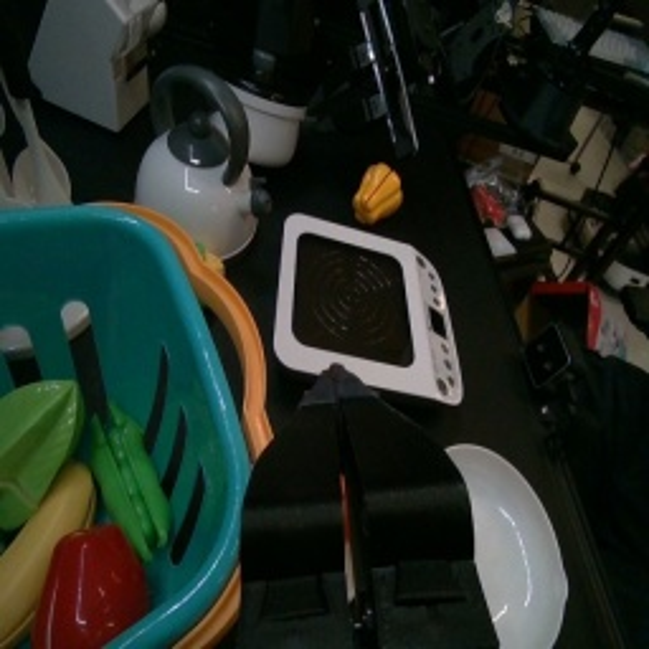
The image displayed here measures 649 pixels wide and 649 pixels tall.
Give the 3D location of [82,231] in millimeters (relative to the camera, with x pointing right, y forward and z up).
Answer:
(-128, 208, 38)

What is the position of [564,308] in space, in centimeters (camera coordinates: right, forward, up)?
(81.4, 134.4, 5.2)

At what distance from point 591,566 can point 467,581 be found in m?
0.354

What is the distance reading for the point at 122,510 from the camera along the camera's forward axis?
230 millimetres

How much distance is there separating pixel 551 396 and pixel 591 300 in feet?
3.470

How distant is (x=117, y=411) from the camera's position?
0.259 m

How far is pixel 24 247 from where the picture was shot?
19.7cm

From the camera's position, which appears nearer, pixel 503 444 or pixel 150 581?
pixel 150 581

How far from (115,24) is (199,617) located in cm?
42.0

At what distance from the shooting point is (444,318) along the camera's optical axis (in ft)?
1.318

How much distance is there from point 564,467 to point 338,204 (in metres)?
0.327

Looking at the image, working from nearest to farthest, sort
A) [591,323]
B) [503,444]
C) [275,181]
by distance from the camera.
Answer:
[503,444] → [275,181] → [591,323]

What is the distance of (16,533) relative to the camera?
0.218 m

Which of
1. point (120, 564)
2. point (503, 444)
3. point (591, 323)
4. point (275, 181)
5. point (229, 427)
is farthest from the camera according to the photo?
point (591, 323)

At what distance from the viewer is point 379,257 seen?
16.06 inches

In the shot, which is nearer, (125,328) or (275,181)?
(125,328)

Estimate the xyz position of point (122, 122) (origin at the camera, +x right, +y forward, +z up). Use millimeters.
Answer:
(-231, 450, 176)

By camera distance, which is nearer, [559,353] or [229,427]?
[229,427]

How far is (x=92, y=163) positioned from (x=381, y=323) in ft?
1.088

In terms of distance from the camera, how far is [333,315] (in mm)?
353

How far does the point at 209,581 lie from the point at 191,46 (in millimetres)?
614

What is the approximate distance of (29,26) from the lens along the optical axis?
0.509 m

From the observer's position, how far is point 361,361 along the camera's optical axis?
1.097ft
